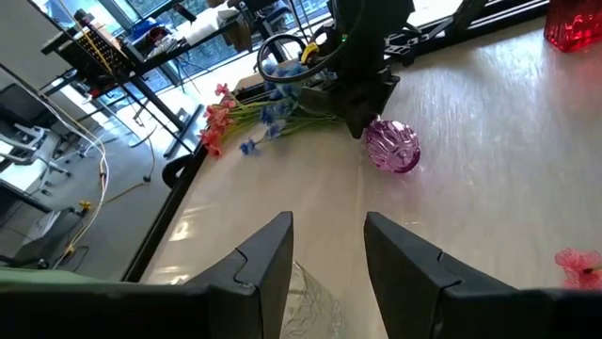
[request] How far must you still advance to be level with the purple vase? I need it in cm. Tell me briefly.
[reply] Around 24.7 centimeters forward.
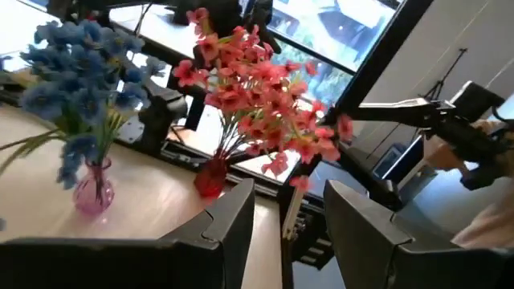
[request] How far must you still advance to be level with the pink vase located at (93, 193)? I need it in cm. Tell me briefly.
[reply] Around 29.0 centimeters forward.
